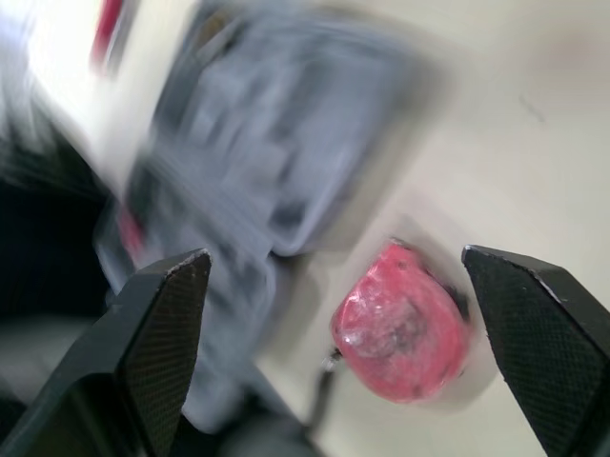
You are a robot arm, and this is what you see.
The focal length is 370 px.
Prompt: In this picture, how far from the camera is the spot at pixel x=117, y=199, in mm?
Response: Approx. 324mm.

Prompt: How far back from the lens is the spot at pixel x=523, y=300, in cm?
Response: Approx. 7.3cm.

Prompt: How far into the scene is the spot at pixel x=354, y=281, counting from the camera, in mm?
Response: Approx. 188mm.

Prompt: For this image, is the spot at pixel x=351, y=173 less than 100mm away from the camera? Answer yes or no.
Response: No.

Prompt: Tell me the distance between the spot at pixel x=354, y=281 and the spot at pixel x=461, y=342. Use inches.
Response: Approx. 2.3in.

